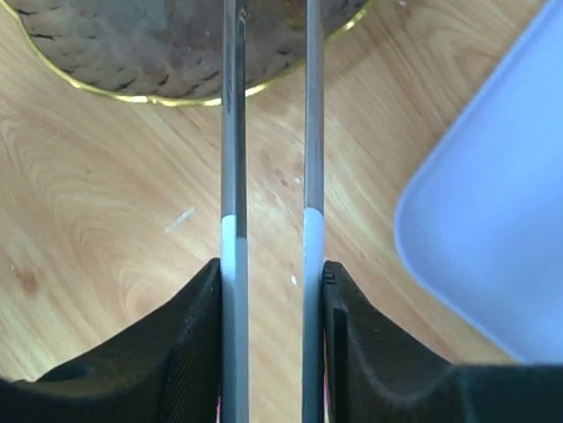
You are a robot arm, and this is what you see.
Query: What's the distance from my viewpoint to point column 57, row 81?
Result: 0.311 metres
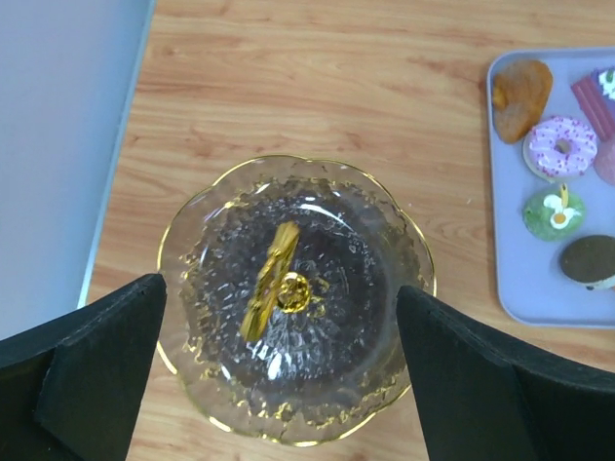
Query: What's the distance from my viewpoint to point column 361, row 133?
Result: 0.501 metres
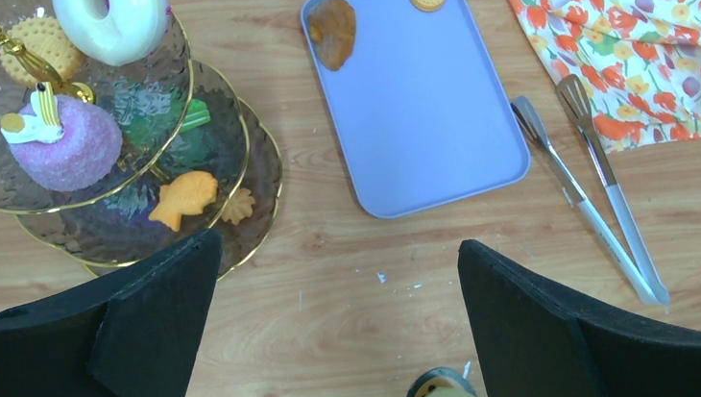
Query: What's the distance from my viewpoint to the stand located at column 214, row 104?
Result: 0.367 metres
